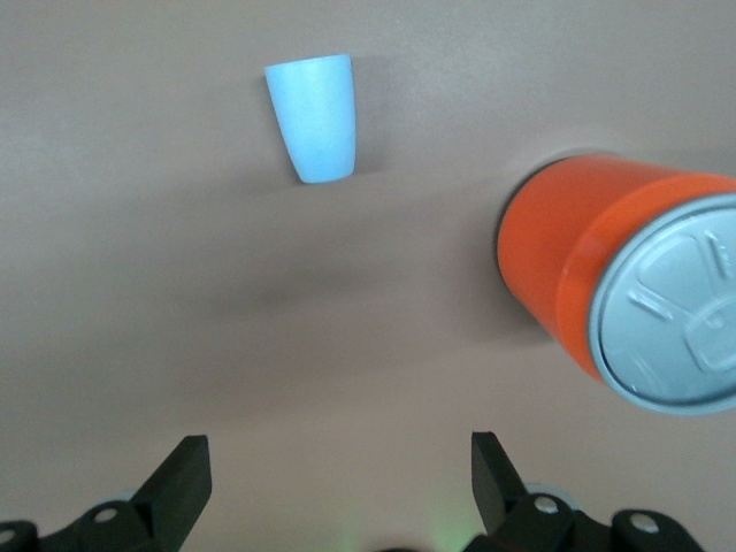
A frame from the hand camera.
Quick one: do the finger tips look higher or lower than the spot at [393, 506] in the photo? higher
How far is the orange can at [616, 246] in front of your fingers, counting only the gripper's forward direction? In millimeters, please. approx. 138 mm
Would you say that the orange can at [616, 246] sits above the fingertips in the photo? yes
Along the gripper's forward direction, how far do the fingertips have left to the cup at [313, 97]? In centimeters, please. approx. 22.6 cm
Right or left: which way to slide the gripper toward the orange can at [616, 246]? right
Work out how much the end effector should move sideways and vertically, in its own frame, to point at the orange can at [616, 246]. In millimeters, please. 176 mm to the right; 65 mm up
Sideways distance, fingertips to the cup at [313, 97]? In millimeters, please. 35 mm to the left
